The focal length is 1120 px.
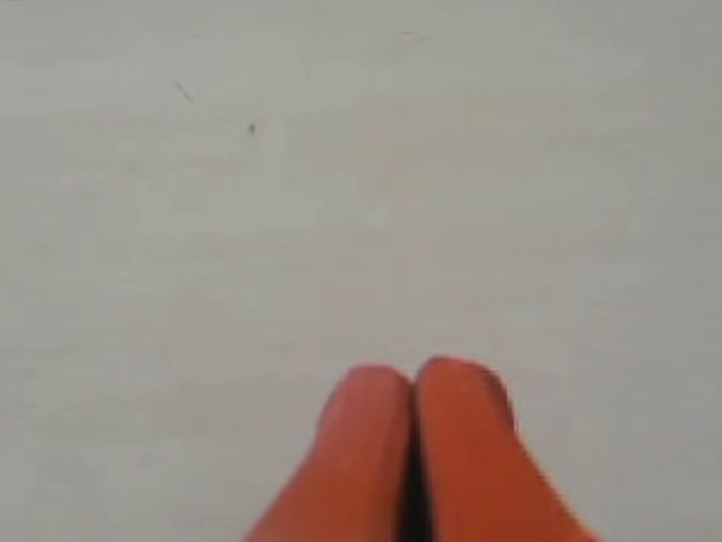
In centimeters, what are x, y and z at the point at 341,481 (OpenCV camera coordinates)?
(-0.1, 1.6, 9.2)

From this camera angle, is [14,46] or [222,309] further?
[14,46]

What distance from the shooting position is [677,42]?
566 millimetres

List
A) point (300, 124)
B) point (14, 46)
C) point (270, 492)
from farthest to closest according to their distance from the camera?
1. point (14, 46)
2. point (300, 124)
3. point (270, 492)

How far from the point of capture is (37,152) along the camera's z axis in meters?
0.53

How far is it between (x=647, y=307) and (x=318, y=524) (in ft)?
1.11

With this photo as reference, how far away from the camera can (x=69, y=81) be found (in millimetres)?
587

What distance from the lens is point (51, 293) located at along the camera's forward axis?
1.464 feet

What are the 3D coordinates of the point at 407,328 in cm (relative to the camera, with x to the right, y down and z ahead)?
(1.7, 2.0, 41.2)

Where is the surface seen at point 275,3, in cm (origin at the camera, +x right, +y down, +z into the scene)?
(-5.0, -15.5, 64.4)

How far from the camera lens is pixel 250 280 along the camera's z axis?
17.37 inches

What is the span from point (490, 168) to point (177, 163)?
0.466ft

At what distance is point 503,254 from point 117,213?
0.17 m

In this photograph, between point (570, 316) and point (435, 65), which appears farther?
point (435, 65)

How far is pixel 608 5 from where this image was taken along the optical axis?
1.988 feet

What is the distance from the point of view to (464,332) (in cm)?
40.6

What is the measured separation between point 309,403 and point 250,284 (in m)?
0.07

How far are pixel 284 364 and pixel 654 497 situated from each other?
0.13m

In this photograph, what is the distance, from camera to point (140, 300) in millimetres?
437

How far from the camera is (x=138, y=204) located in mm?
489

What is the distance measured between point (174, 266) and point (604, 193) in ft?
0.58

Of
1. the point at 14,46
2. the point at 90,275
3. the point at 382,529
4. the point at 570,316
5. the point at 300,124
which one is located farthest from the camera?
the point at 14,46

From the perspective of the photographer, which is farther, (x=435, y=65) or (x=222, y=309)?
(x=435, y=65)
